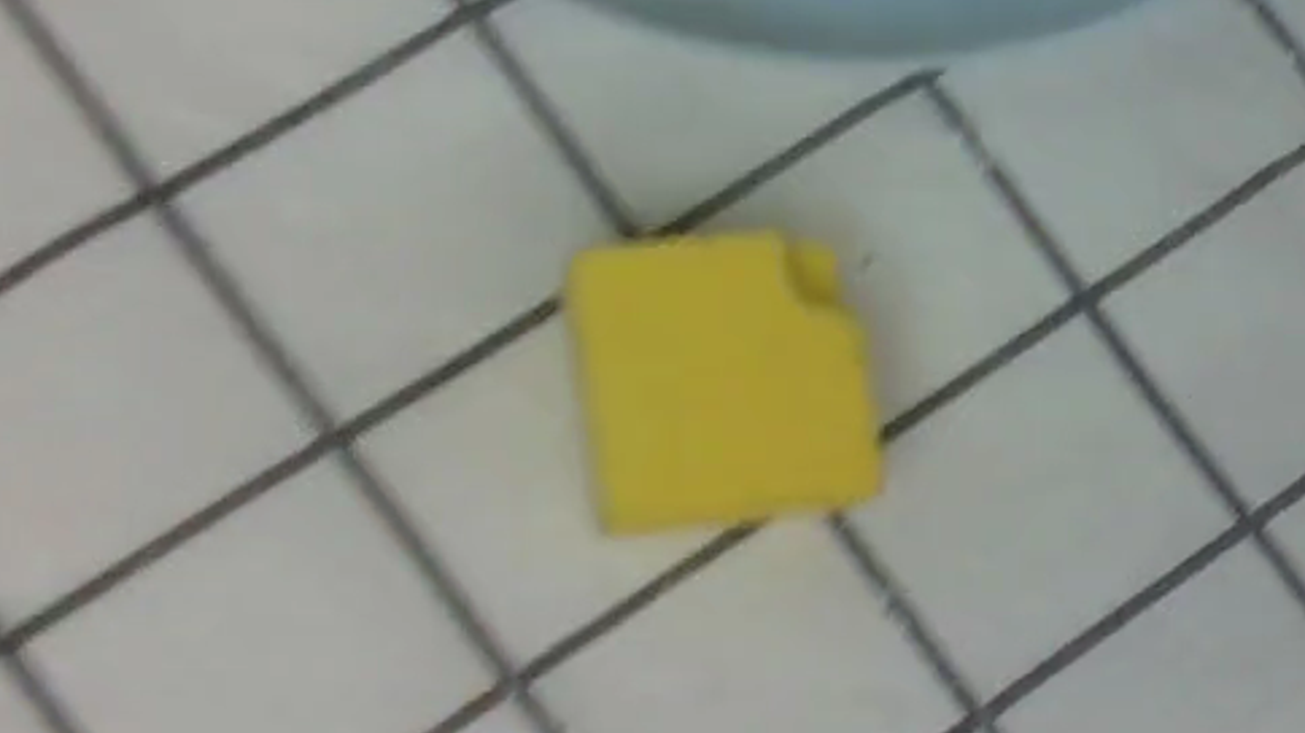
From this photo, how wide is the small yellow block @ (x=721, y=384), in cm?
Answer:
3.6 centimetres.
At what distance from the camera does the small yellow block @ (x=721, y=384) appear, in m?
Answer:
0.295 metres.
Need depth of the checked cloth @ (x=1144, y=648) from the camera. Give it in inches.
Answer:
13.2 inches.
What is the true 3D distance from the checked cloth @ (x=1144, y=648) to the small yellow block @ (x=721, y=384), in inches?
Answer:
3.0 inches.
